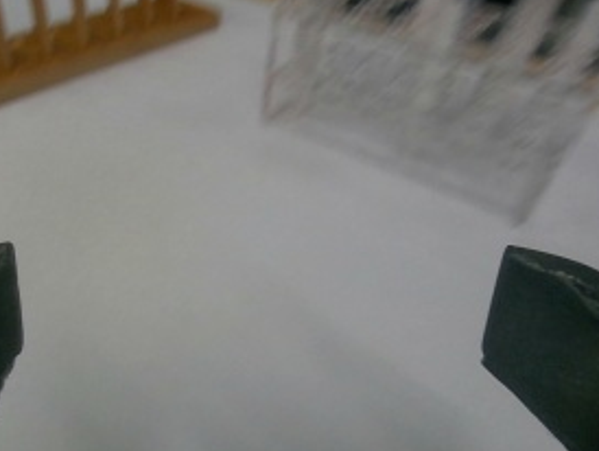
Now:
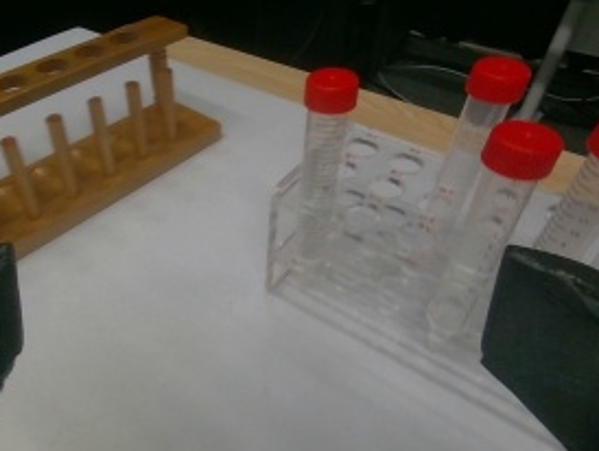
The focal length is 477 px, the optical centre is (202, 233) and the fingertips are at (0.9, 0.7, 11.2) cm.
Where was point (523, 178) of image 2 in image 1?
out of view
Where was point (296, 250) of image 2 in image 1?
[295, 74]
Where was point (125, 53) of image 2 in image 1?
out of view
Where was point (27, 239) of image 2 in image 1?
[38, 75]
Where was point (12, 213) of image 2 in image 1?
[28, 55]
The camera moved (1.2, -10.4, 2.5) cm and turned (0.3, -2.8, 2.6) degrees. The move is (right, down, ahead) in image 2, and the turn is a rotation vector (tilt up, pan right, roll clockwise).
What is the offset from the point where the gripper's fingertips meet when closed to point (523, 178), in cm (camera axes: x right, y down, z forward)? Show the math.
Match in image 1: out of view, so can't triangulate
Depth ≈ 15.3 cm
Right of the camera = (x − centre x) × depth / focal length = (523 − 202) × 15.3 / 477 = 10.3 cm
Down from the camera = (y − centre y) × depth / focal length = (178 − 233) × 15.3 / 477 = -1.8 cm
Offset = (right, down, depth) − fingertips = (10.3, -1.8, 15.3) − (0.9, 0.7, 11.2) = (9.4, -2.5, 4.1) cm
Between the fingers? no
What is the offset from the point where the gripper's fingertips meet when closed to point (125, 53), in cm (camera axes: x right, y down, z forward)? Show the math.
Match in image 1: out of view, so can't triangulate
Depth ≈ 32.4 cm
Right of the camera = (x − centre x) × depth / focal length = (125 − 202) × 32.4 / 477 = -5.2 cm
Down from the camera = (y − centre y) × depth / focal length = (53 − 233) × 32.4 / 477 = -12.2 cm
Offset = (right, down, depth) − fingertips = (-5.2, -12.2, 32.4) − (0.9, 0.7, 11.2) = (-6.1, -12.9, 21.2) cm
Between the fingers? no
